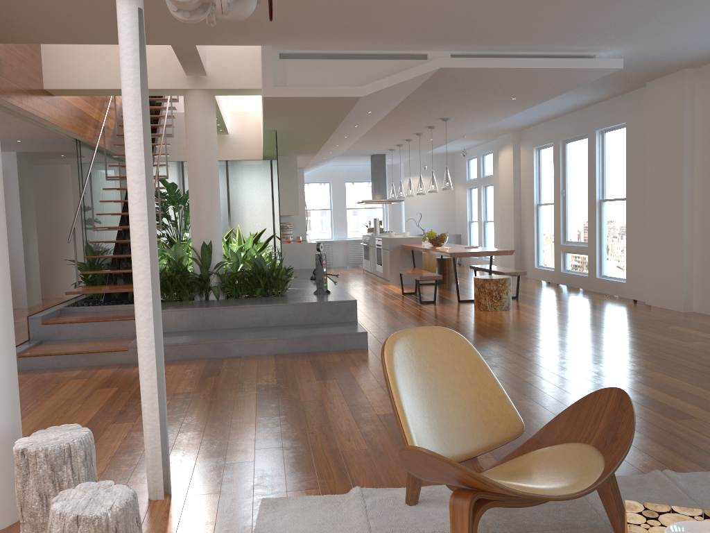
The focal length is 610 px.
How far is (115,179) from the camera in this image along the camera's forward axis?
823cm

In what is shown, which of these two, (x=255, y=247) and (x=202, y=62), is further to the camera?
(x=255, y=247)

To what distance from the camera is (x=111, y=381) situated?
185 inches

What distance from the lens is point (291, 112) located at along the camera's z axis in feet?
20.2

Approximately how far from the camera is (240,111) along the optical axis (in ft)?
34.9

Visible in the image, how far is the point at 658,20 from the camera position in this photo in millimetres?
5019

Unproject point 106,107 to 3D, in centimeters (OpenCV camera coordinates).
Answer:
(-351, -224, 869)

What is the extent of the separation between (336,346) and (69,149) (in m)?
5.94

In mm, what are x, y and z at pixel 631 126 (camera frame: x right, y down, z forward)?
(3597, -1819, 8004)

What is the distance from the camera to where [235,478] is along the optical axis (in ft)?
9.28

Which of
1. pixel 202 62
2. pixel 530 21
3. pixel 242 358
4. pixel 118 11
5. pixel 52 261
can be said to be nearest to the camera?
pixel 118 11

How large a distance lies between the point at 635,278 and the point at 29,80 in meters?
7.36

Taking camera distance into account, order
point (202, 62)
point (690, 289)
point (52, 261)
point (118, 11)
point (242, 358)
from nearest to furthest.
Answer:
point (118, 11) → point (242, 358) → point (202, 62) → point (690, 289) → point (52, 261)

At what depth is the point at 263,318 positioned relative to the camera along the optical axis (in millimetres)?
6029

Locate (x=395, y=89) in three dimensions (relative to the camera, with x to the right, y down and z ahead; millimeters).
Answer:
(392, -1704, 5939)

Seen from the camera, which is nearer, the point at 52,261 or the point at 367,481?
the point at 367,481

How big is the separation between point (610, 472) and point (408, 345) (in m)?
0.81

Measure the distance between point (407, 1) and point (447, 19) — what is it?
0.57 meters

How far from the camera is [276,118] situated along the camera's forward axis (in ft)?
21.4

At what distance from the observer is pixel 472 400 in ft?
7.69

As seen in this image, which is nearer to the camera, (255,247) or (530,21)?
(530,21)

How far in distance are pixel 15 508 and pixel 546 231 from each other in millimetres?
9593

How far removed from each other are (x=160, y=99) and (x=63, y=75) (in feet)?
11.7
